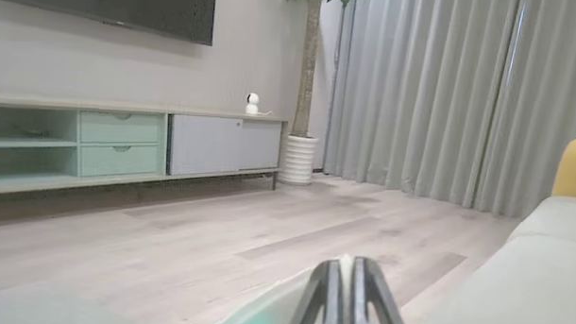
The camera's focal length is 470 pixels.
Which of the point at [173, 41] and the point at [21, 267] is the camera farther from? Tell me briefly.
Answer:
That's the point at [173, 41].
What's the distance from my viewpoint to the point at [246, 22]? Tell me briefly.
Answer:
324 cm, roughly.
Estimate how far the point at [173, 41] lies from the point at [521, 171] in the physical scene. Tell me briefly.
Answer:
Somewhere around 247 cm.
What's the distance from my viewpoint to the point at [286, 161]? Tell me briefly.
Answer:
Somewhere near 345 cm.
